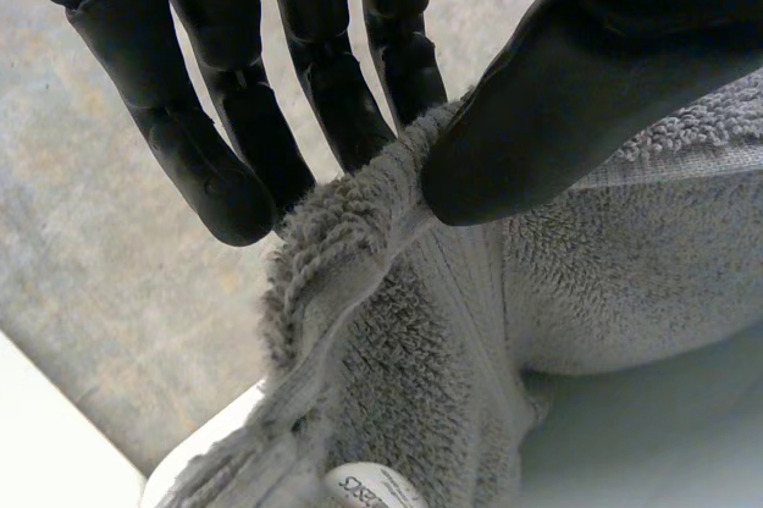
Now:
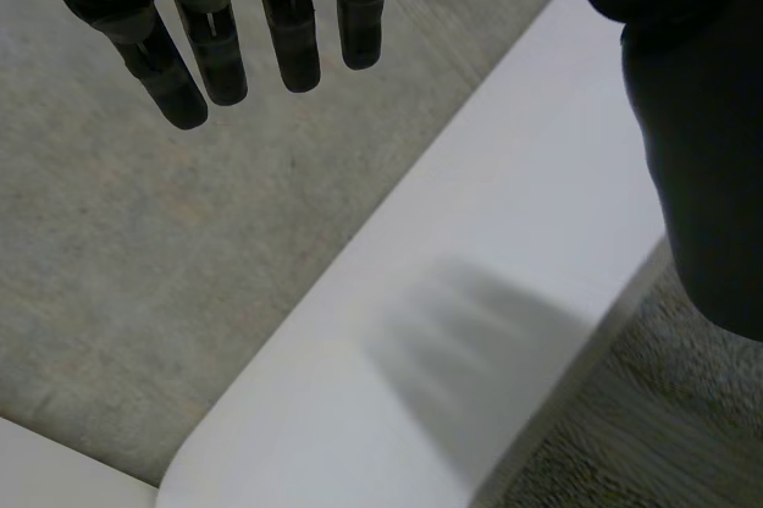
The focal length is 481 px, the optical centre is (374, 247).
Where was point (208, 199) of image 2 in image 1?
[241, 275]
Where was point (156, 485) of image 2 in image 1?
[147, 476]
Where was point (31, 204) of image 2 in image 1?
[130, 255]
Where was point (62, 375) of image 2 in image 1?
[109, 375]
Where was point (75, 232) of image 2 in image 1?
[150, 279]
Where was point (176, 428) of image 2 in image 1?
[172, 435]
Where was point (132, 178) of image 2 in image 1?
[197, 252]
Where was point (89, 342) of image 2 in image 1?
[134, 355]
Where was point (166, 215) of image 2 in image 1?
[211, 280]
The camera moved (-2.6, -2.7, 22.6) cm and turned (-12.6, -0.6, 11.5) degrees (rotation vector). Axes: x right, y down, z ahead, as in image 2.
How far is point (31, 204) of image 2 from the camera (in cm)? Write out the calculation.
Match in image 1: (130, 255)
Lens distortion: small
With the camera's turn undone = (130, 255) rotated by (12.6, 0.6, -11.5) degrees = (130, 198)
Parallax in x = 130 - 31 = 99 px
Pixels from centre = 130 - 374 = -244 px
Depth = (focal length * move right - pixels from centre * move ahead) / parallax = (481 * (-2.6) - (-244) * 22.6) / 99 = (-1250.6 - (-5514.4)) / 99 = 4263.8 / 99 = 43.1 cm
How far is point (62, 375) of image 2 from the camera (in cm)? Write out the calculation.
Match in image 1: (109, 375)
Lens distortion: small
With the camera's turn undone = (109, 375) rotated by (12.6, 0.6, -11.5) degrees = (146, 313)
Parallax in x = 146 - 62 = 84 px
Pixels from centre = 146 - 374 = -228 px
Depth = (focal length * move right - pixels from centre * move ahead) / parallax = (481 * (-2.6) - (-228) * 22.6) / 84 = (-1250.6 - (-5152.8)) / 84 = 3902.2 / 84 = 46.5 cm
